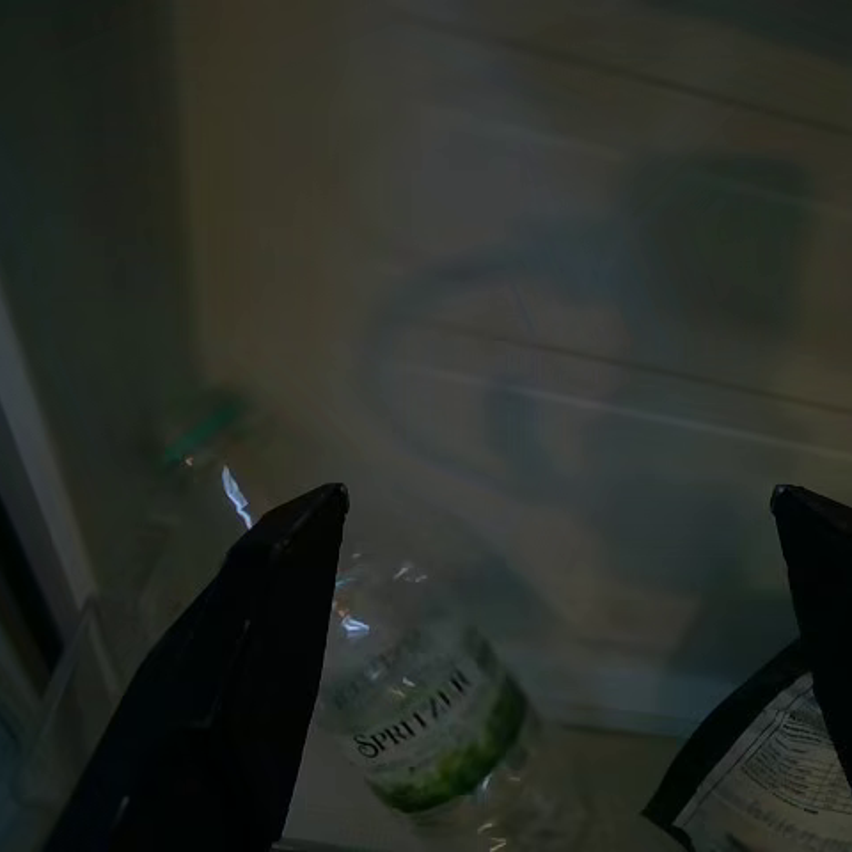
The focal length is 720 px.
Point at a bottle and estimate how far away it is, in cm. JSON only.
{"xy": [441, 758], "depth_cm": 24.1}
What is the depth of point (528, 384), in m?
0.234
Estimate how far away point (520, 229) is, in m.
0.200
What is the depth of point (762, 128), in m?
0.177
